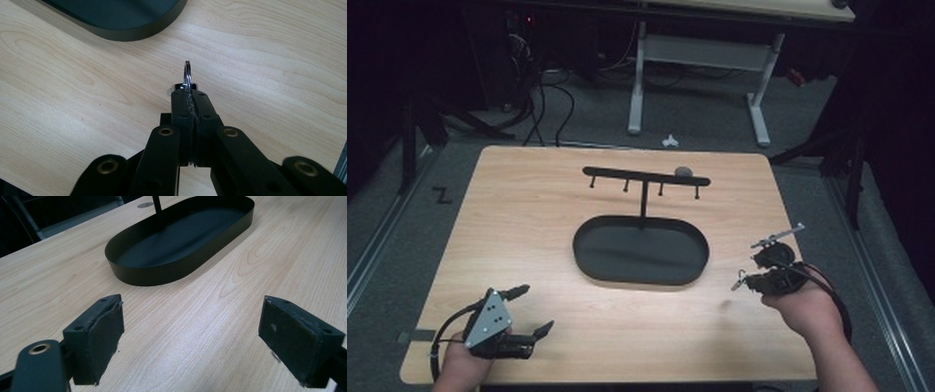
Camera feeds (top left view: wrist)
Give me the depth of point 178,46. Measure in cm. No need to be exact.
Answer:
Maybe 20 cm.
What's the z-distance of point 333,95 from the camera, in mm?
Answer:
About 194 mm from the camera.
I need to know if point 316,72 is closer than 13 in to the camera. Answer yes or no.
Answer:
Yes.
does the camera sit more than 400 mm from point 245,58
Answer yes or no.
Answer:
No.
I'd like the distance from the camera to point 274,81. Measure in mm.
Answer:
It's roughly 196 mm from the lens.
